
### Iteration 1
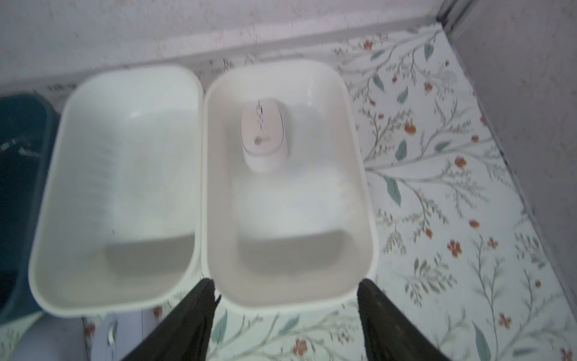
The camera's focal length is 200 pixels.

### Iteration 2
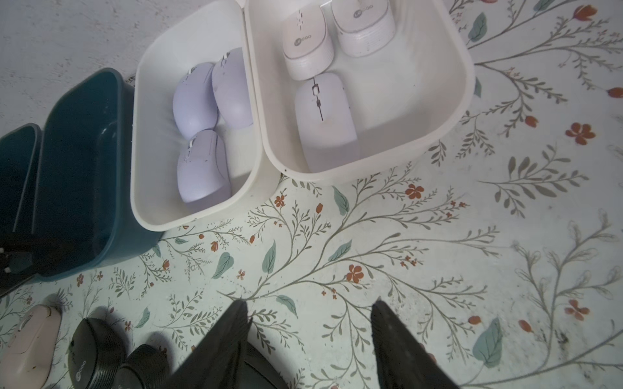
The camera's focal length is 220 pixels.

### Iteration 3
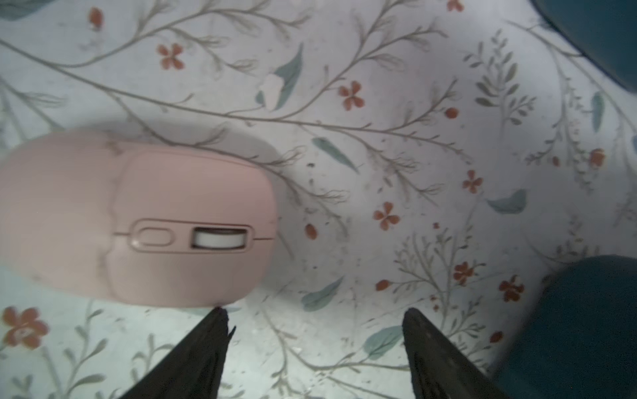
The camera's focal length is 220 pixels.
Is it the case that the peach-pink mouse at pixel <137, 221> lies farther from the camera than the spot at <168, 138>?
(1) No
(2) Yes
(1) No
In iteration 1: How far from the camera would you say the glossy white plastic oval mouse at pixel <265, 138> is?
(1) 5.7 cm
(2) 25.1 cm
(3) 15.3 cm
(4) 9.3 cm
(2) 25.1 cm
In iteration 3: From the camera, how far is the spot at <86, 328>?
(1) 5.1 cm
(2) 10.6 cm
(2) 10.6 cm
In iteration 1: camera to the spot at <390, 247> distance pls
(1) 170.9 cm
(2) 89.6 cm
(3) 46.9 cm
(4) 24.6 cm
(4) 24.6 cm
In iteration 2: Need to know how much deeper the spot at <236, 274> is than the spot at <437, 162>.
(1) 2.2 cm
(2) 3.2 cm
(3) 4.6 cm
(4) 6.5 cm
(3) 4.6 cm
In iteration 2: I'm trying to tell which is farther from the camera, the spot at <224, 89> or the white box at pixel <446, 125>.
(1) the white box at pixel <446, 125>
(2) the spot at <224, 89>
(2) the spot at <224, 89>
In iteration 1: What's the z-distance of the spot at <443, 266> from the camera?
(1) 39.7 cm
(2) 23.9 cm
(2) 23.9 cm
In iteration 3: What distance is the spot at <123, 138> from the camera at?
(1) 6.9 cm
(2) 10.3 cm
(2) 10.3 cm
